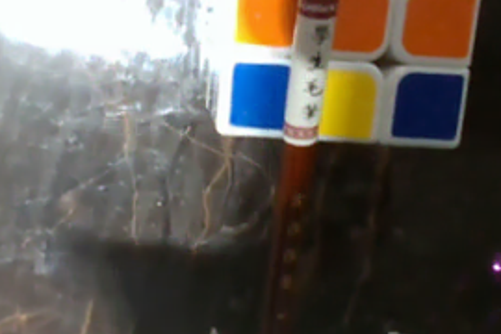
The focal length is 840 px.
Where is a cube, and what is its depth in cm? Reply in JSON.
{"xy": [423, 89], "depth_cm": 18.6}
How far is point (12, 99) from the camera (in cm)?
24.2
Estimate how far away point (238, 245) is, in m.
0.252
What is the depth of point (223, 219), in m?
0.250
